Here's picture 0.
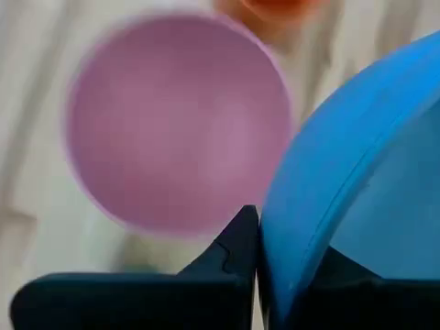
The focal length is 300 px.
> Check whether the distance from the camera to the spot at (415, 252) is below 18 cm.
Yes
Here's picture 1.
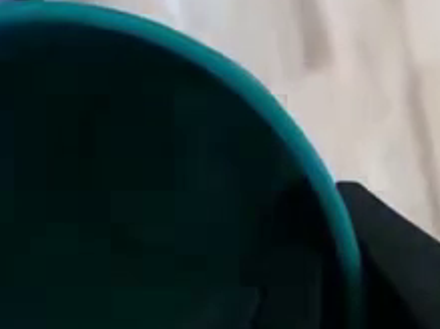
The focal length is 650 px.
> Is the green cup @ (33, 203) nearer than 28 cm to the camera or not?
Yes
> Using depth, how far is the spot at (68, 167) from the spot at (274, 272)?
~8.0 cm
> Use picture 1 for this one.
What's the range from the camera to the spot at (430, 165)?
~36.4 cm
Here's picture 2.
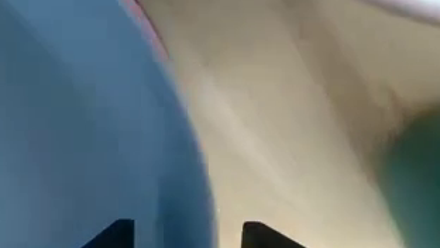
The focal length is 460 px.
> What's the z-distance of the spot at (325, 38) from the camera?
~19.1 cm
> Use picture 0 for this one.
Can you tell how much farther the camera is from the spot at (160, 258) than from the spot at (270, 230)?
~20.1 cm
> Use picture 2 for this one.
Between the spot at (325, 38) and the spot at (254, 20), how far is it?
~2.9 cm
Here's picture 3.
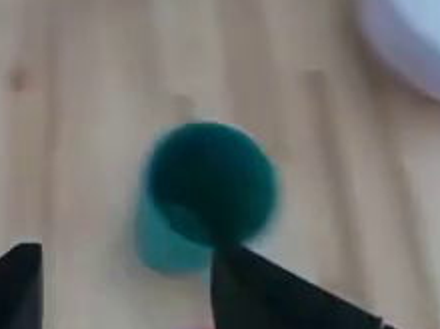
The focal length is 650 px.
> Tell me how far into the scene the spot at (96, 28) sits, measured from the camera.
~47.8 cm
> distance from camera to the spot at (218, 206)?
~41.6 cm
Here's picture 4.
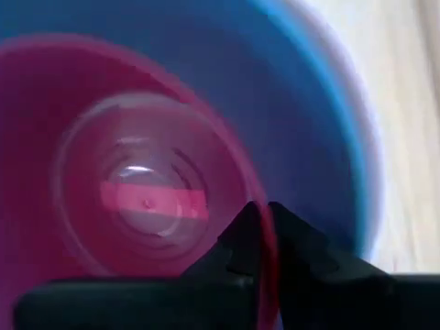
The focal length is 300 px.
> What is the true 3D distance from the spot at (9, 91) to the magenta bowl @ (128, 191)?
~6.3 cm
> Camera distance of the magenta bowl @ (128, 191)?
~14.9 cm
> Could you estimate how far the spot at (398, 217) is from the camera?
~17.8 cm
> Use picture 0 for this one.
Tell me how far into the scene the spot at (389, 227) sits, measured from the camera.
~13.0 cm
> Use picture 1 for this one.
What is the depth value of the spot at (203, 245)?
~14.8 cm
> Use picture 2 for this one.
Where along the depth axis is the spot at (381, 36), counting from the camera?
~19.2 cm
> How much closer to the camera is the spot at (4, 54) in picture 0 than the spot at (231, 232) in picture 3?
14.6 cm
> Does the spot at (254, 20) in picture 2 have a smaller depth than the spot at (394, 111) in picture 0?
No
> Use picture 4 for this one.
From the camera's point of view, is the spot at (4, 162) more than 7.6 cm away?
Yes
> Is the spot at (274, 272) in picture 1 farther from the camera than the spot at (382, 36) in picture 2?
No
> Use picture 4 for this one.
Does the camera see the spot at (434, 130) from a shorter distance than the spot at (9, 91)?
No
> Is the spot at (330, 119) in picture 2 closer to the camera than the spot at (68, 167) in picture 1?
No
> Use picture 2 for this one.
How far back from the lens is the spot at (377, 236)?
~22.1 cm
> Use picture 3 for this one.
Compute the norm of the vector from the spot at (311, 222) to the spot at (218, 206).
~7.9 cm
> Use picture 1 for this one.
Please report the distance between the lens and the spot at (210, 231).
~14.7 cm
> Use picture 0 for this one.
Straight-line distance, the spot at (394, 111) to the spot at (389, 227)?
~9.1 cm
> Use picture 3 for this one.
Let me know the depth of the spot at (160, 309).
~41.1 cm
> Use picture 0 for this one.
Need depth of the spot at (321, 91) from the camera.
~32.8 cm
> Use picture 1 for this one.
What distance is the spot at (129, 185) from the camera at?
~14.7 cm
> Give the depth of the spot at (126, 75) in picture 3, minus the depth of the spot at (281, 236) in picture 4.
39.1 cm
